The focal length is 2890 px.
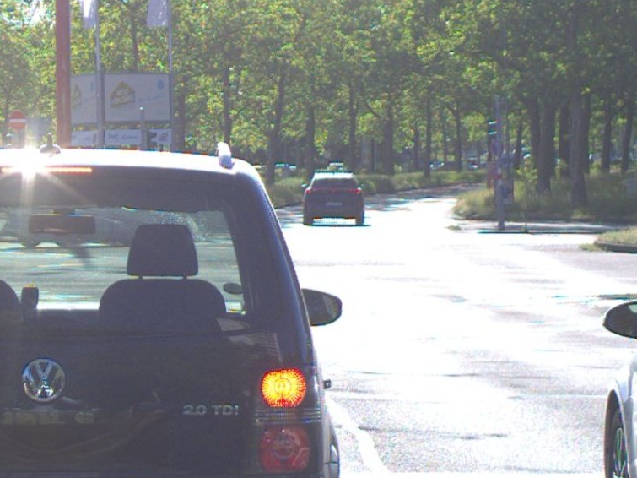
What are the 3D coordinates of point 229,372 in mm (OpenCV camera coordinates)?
(-244, 367, 7993)

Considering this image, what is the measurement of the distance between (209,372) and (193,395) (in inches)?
3.1

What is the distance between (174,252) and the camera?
8.18 m

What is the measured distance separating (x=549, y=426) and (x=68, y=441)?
1097 cm

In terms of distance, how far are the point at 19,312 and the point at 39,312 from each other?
10cm

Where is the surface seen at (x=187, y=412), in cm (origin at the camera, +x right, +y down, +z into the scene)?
(-36, 47, 794)

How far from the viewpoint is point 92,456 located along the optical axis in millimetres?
7989

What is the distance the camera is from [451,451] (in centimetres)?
1677

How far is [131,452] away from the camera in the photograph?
26.5ft

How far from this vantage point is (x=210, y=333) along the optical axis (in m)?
8.06

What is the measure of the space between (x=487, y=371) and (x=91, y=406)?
16.8 m

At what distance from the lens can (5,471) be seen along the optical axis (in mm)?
8031

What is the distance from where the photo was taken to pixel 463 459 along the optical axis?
16196 millimetres

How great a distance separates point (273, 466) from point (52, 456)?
61 centimetres

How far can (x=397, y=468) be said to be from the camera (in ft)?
51.4

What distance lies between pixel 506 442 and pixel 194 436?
961 cm

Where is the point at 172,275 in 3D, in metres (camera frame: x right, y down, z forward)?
(-0.41, 0.10, 8.08)

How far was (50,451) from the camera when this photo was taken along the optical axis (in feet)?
26.4
